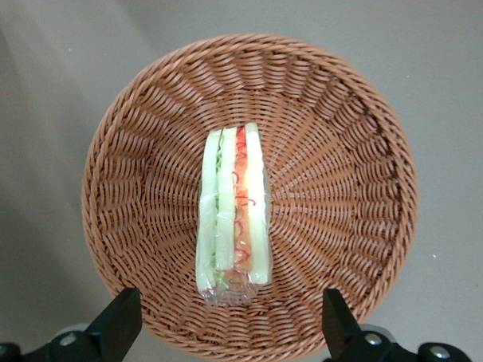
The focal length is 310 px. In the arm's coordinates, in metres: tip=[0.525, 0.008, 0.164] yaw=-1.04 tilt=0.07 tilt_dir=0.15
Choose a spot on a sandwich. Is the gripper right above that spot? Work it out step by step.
Sandwich: pixel (233, 218)
Going straight down, the gripper lands at: (236, 269)
Gap right in the picture ≈ -0.003 m
Gap up in the picture ≈ 0.029 m
Picture right, in the arm's axes = (cos(yaw), sin(yaw)) = (cos(-1.04), sin(-1.04)) = (0.506, -0.862)
Picture up, in the arm's axes = (-sin(yaw), cos(yaw)) = (0.862, 0.506)
Move = gap right × picture right + gap up × picture up = -0.003 × (0.506, -0.862) + 0.029 × (0.862, 0.506) = (0.023, 0.017) m
Target = tip + move = (0.525, 0.008) + (0.023, 0.017) = (0.548, 0.025) m
Distance to move = √(0.023² + 0.017²) = 0.029 m
Lined up (within 0.02 m)? 0.029 ≥ 0.02, so no
